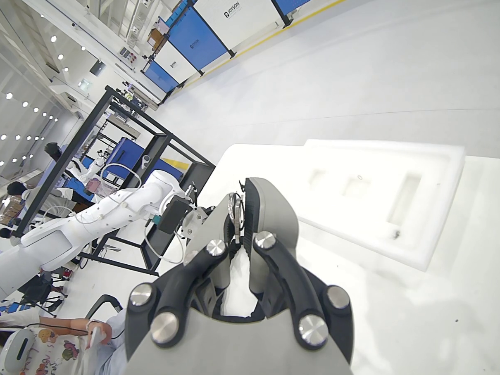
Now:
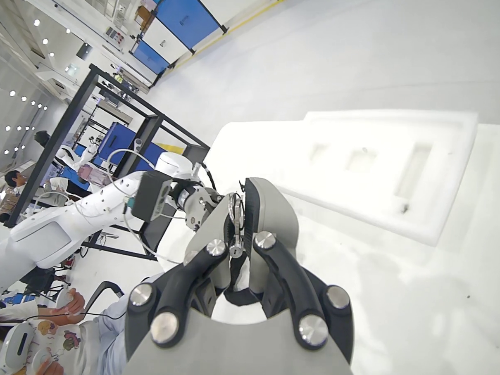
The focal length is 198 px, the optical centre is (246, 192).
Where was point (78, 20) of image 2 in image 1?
[93, 39]
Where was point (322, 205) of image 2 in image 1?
[320, 227]
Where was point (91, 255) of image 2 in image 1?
[90, 267]
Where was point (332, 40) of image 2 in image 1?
[334, 67]
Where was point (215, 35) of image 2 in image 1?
[223, 59]
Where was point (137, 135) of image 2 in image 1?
[145, 152]
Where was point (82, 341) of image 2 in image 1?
[81, 352]
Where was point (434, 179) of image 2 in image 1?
[424, 207]
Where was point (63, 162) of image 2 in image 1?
[70, 173]
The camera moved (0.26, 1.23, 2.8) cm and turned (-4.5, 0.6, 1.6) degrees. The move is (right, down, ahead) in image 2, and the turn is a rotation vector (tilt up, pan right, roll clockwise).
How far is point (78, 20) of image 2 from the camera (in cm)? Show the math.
Match in image 1: (93, 39)
Lens distortion: too large to triangulate
Depth by eye ≈ 362.6 cm
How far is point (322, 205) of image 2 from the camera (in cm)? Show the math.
Match in image 1: (320, 227)
Lens distortion: small
Corrected for the turn = (320, 227) rotated by (4.5, -0.6, -1.6) degrees = (318, 209)
Parallax in x = 318 - 322 = -4 px, too small to triangulate
Depth by eye ≈ 38.2 cm
